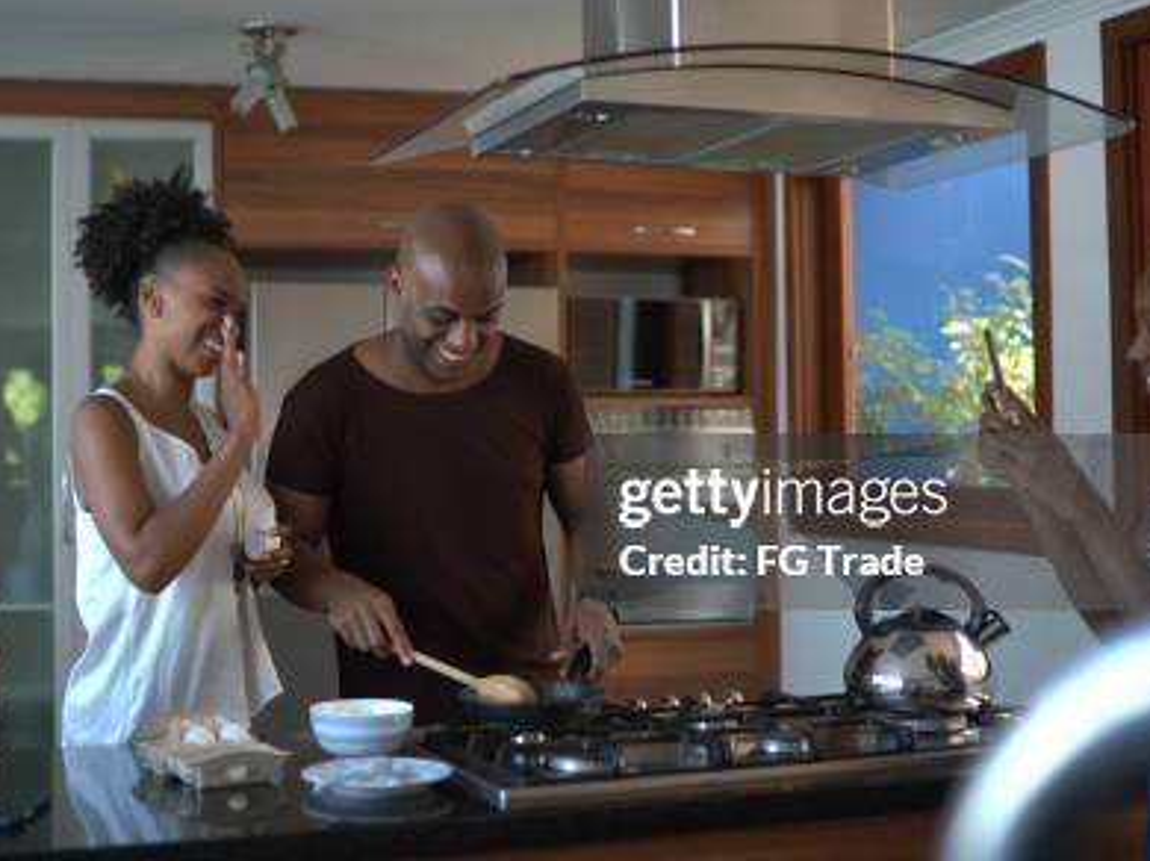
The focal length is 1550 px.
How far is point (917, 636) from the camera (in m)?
2.045
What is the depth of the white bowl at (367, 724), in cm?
184.6
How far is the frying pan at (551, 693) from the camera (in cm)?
195.9
